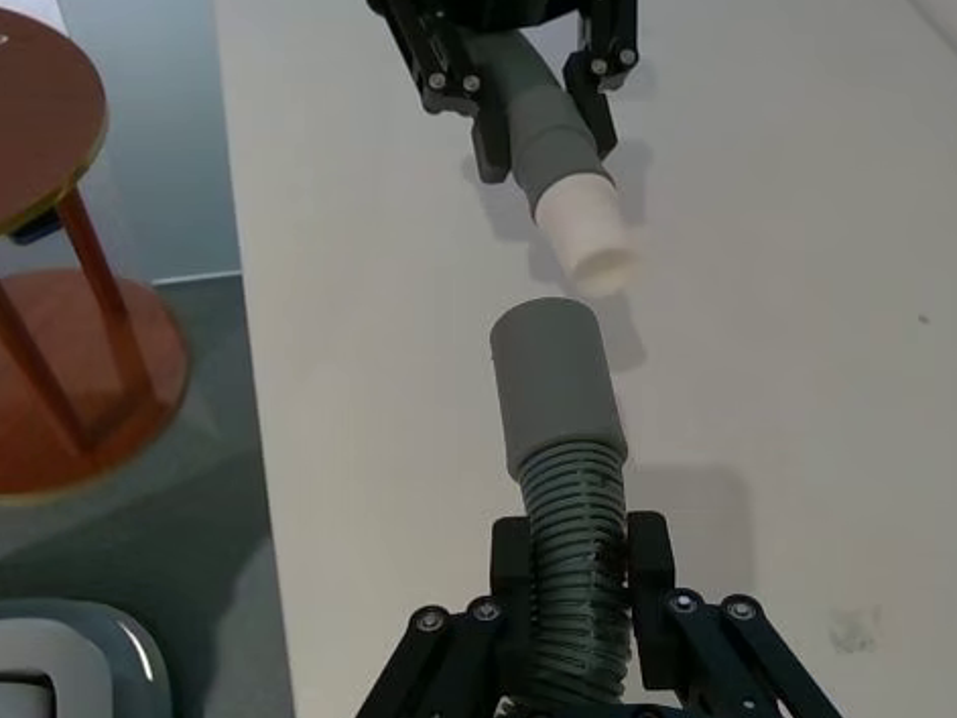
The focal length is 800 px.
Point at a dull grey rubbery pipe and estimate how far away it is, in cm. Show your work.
Pixel: (559, 173)
Opposite edges: (515, 174), (591, 140)
Size in pixels = √((591 − 515)² + (174 − 140)²) = 83 px
Real size ≈ 2.4 cm
Depth = focal length × real size / size in pixels = 800 × 2.4 / 83 = 23.1 cm
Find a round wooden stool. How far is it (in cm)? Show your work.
Pixel: (41, 377)
Opposite edges: (40, 25), (40, 491)
Size in pixels = 491 − 25 = 466 px
Real size ≈ 59.1 cm
Depth = focal length × real size / size in pixels = 800 × 59.1 / 466 = 101.5 cm
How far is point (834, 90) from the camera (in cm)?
48.3
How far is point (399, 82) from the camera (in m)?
0.429
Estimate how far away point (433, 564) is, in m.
0.274
